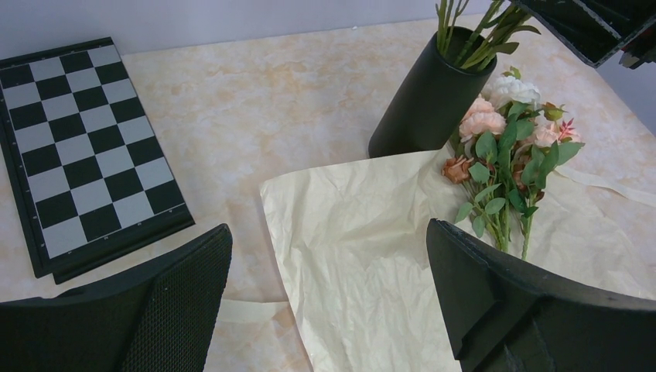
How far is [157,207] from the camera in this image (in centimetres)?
39.2

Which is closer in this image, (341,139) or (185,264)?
(185,264)

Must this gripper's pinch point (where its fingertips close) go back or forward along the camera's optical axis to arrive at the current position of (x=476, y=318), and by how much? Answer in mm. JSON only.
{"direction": "back", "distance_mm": 50}

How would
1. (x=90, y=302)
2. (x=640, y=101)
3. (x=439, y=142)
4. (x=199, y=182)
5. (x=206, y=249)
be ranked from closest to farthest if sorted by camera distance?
1. (x=90, y=302)
2. (x=206, y=249)
3. (x=439, y=142)
4. (x=199, y=182)
5. (x=640, y=101)

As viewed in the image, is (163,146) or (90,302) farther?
(163,146)

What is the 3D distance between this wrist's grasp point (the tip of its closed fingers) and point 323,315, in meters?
0.251

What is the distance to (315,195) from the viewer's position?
0.386 m

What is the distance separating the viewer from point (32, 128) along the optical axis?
0.408 m

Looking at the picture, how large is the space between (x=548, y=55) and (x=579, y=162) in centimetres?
27.4

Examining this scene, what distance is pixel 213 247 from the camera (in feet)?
0.402

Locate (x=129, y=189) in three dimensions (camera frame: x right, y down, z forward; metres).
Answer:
(-0.243, 0.004, 0.396)

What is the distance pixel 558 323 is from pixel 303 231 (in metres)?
0.326

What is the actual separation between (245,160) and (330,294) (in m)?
0.226

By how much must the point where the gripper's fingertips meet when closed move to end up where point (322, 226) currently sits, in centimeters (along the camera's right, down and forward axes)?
(-1.2, 2.8, 24.3)

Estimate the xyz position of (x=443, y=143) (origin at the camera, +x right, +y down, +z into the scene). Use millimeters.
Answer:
(143, -55, 434)

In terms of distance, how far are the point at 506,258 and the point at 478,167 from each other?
1.408 ft

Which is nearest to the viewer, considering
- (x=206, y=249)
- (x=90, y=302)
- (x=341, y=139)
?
(x=90, y=302)

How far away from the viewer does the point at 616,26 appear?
205mm

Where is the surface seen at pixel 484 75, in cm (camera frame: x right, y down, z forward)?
(15.0, -11.0, 33.0)

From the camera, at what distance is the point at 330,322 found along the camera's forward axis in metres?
0.370

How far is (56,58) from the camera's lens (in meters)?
0.461

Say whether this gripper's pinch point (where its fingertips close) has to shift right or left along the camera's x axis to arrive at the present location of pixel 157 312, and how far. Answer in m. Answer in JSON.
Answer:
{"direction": "left", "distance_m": 0.044}

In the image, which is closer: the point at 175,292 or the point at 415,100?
the point at 175,292

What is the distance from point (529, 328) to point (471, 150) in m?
0.490

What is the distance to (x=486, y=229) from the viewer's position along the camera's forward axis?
1.610ft

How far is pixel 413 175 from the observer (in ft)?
1.396

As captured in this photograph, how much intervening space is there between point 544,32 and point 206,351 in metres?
0.921
